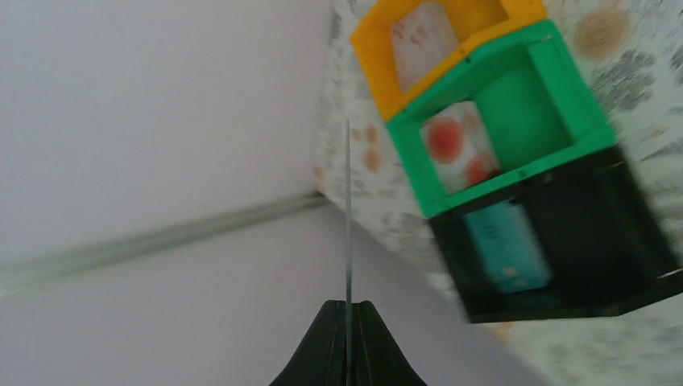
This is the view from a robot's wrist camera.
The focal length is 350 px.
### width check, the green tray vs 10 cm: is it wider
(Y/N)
Y.

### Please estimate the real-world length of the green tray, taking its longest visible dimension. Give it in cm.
18.2 cm.

